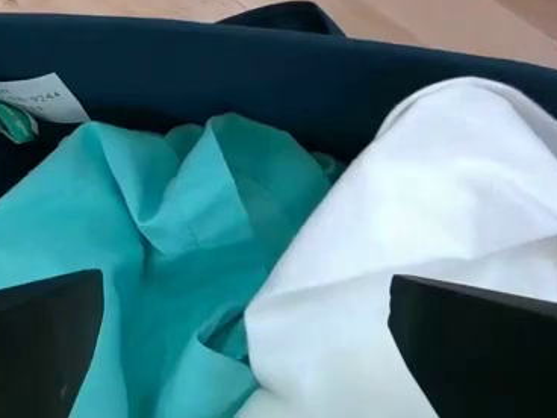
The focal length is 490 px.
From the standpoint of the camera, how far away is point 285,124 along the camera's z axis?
21.7cm

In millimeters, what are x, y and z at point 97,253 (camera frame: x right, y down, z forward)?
(-69, 17, 179)

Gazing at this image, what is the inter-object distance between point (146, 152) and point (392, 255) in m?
0.108

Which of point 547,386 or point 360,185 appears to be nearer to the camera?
point 547,386

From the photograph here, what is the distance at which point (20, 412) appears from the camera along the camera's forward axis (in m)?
0.070

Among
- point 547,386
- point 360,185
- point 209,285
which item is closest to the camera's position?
point 547,386

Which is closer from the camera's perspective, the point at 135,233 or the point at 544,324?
the point at 544,324

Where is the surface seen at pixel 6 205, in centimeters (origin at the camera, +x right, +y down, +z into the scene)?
(-10.1, -0.1, 17.0)

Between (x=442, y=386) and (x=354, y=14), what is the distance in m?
0.249

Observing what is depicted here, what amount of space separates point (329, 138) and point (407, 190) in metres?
0.088

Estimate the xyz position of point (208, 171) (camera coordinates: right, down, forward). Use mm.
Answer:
(-27, -14, 183)

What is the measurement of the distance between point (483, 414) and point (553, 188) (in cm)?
7.5

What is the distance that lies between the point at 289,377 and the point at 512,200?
0.086 meters

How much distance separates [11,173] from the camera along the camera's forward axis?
0.684ft

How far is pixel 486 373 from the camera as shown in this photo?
0.087m

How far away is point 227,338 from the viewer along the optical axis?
184mm

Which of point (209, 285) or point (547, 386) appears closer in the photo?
point (547, 386)

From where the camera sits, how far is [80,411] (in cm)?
15.1

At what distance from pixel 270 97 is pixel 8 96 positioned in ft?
0.356

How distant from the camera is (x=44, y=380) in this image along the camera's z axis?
7.8 centimetres

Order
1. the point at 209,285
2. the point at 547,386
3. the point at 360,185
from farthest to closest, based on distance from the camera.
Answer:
the point at 209,285
the point at 360,185
the point at 547,386

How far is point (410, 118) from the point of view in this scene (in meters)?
0.146

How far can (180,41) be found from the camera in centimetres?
16.2
